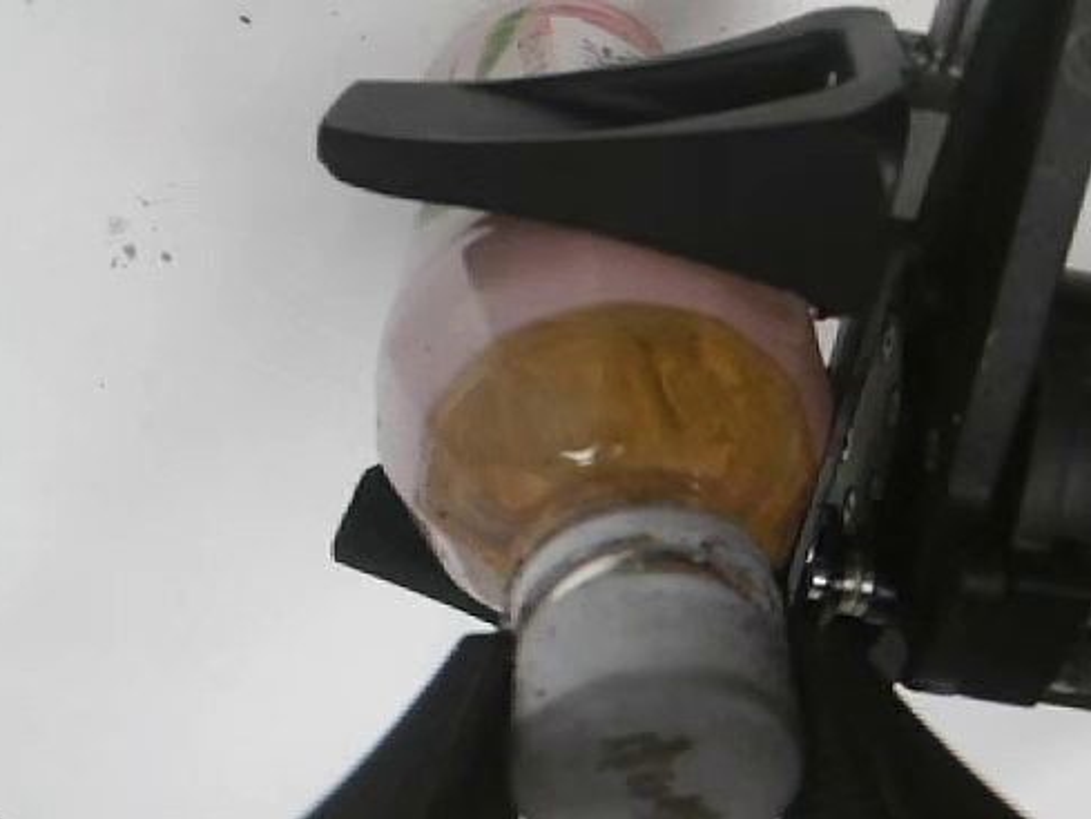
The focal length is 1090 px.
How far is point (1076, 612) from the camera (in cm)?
12.6
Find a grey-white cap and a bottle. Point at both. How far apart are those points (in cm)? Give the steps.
Grey-white cap: at (654, 697), depth ≈ 10.2 cm
Bottle: at (605, 411), depth ≈ 12.5 cm
Offset across the image ≈ 2.9 cm
Depth offset = 12.5 − 10.2 = 2.3 cm
Total distance = √(offset across the image² + depth offset²) = √(2.9² + 2.3²) = 3.7 cm
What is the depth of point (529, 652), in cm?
10.8
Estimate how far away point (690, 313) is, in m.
0.130
